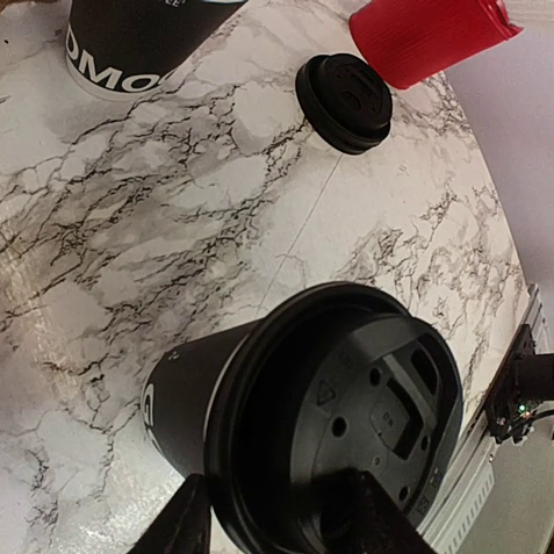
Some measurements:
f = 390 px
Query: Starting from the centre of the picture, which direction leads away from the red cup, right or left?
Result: left
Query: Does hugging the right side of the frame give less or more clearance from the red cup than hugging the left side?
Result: less
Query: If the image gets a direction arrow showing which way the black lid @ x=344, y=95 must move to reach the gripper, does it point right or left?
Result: left
